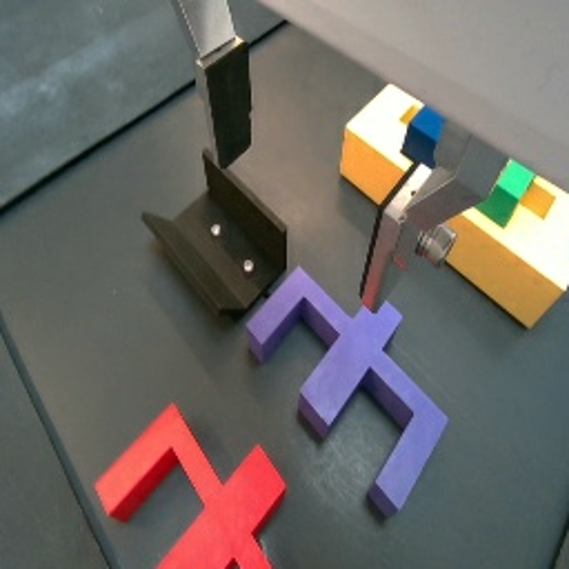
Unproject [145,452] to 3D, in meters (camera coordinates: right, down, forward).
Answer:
(-0.097, 0.092, 0.251)

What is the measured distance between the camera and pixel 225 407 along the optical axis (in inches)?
11.67

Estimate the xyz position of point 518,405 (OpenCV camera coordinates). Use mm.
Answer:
(208, 79, 296)

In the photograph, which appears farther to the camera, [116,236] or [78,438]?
[116,236]

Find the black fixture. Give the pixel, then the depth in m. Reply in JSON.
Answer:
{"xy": [223, 250], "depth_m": 0.361}

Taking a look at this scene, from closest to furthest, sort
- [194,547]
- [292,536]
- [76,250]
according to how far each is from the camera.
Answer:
[194,547]
[292,536]
[76,250]

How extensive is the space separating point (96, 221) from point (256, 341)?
0.740ft

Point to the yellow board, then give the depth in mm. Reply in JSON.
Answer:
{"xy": [378, 156], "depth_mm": 360}

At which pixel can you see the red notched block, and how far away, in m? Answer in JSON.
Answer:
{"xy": [230, 512], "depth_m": 0.235}

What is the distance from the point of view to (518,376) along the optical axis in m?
0.308

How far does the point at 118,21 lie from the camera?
1.445 ft

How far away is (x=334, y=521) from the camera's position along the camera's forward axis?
0.259m

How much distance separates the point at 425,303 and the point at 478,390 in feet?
0.244

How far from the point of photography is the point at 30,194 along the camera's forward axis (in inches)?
15.90

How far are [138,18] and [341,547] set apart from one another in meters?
0.508

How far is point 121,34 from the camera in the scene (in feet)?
1.450

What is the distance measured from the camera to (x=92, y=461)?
27.8 centimetres

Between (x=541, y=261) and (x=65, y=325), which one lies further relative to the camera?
(x=65, y=325)

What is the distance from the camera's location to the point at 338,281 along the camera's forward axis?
0.352m

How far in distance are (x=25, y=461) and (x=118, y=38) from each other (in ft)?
1.257
